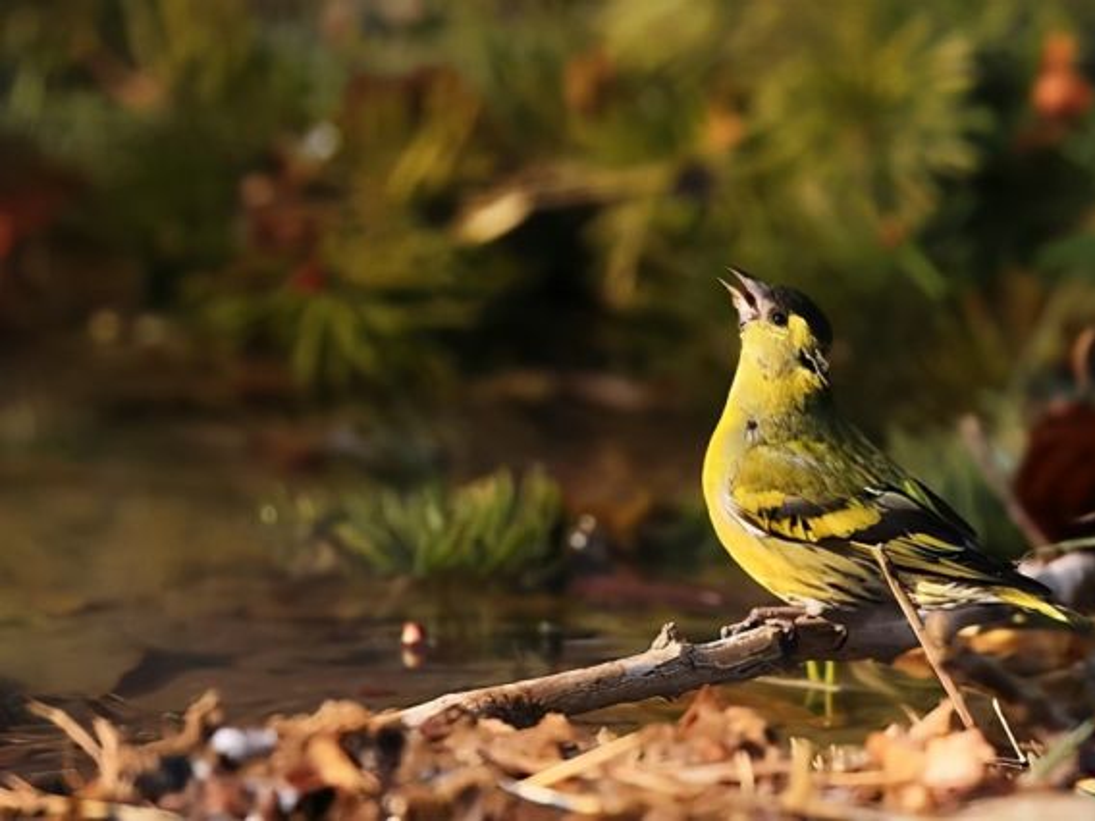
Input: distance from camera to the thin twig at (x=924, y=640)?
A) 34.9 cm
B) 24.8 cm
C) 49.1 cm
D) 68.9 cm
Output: D
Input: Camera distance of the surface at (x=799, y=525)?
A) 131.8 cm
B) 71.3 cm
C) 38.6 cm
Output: B
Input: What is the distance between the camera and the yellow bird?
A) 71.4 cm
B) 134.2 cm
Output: A
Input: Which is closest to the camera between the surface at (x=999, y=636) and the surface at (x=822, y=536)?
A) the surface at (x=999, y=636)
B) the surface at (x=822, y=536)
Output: B
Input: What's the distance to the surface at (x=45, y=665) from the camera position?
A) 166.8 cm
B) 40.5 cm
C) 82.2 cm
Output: C
